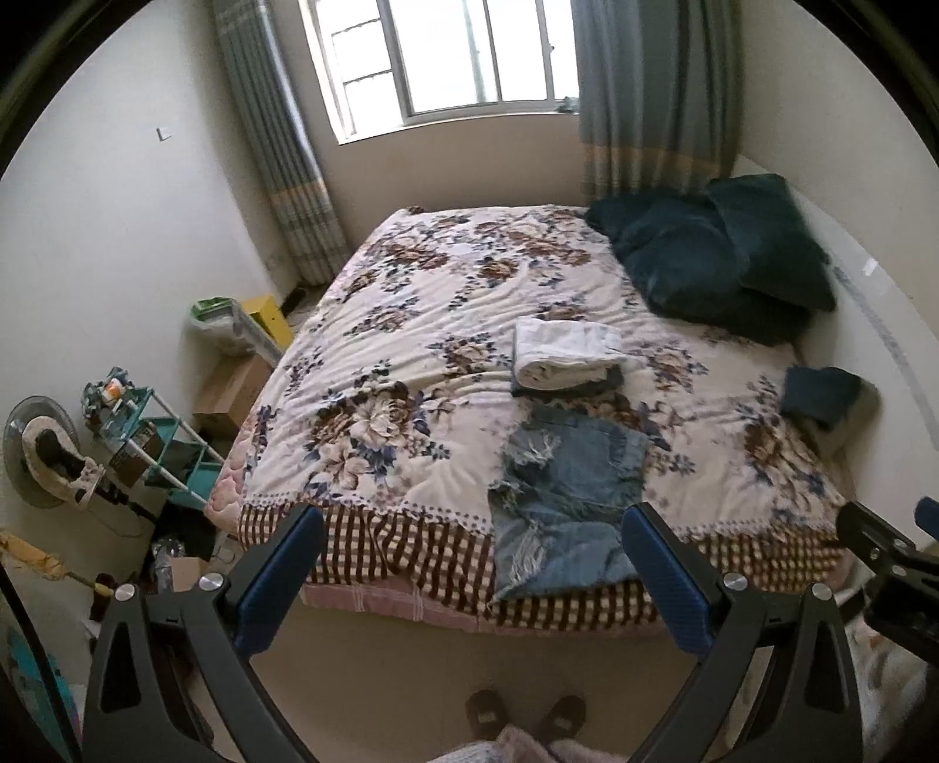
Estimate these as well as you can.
To reach the white cloth at [556, 353], which way would the floral bed cover at [386, 414] need to slide across the image, right or left?
right

Is the white cloth at [556, 353] less wide than 0.12 meters? Yes or no?
no

